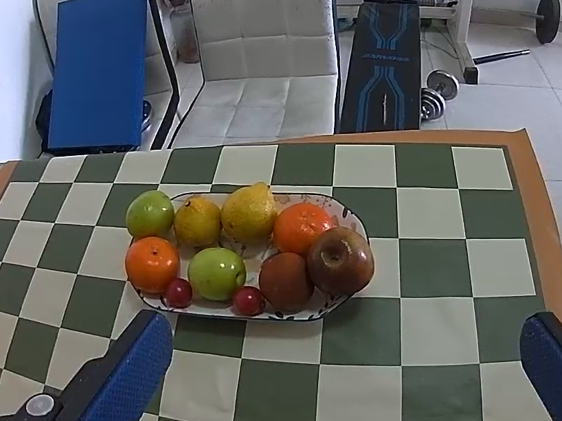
- Find the true width of the dark red apple near 338,261. Give it in centimeters. Roughly is fine.
- 6 centimeters
- Find the depth of the dark red apple near 338,261. Give it in centimeters. Roughly is fine.
- 37 centimeters
- Estimate the real-world distance between the dark red apple near 338,261 and the plate near 326,308. Give it in centimeters. Roughly is fine.
- 6 centimeters
